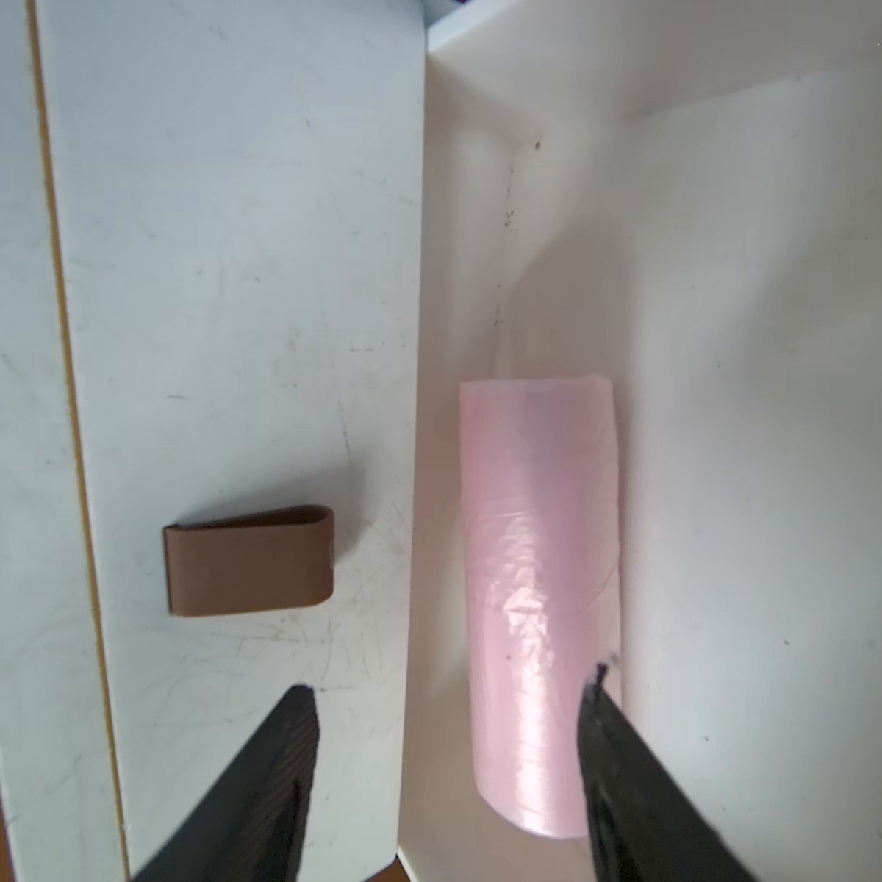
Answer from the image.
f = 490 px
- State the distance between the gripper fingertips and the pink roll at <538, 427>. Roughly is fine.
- 8 cm.
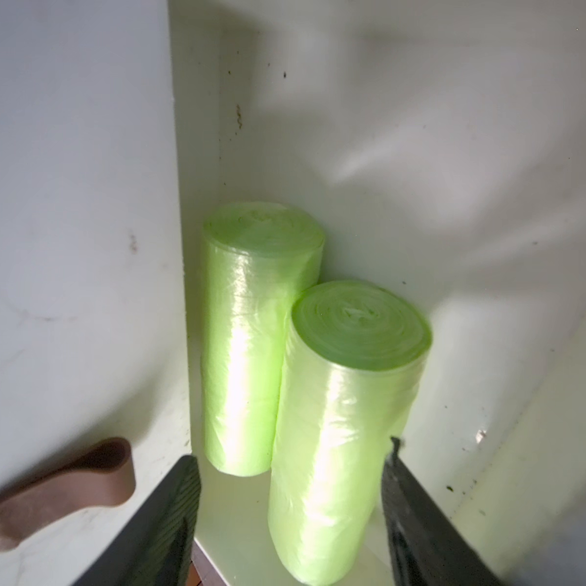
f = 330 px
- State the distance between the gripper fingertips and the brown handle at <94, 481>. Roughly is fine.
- 6 cm.
